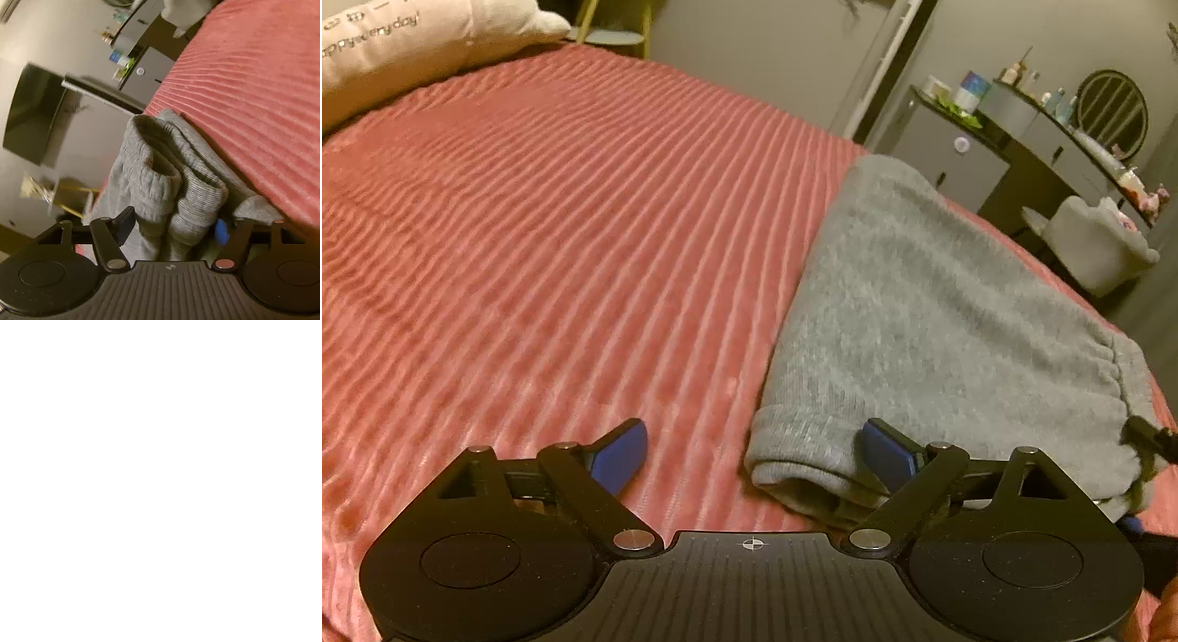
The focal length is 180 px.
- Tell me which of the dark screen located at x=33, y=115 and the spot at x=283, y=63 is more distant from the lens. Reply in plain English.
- That would be the dark screen located at x=33, y=115.
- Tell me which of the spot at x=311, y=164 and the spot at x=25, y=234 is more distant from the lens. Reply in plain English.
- That would be the spot at x=25, y=234.
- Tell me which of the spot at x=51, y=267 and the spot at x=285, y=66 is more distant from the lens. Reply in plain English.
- That would be the spot at x=285, y=66.
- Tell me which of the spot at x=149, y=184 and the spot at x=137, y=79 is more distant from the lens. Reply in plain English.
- That would be the spot at x=137, y=79.
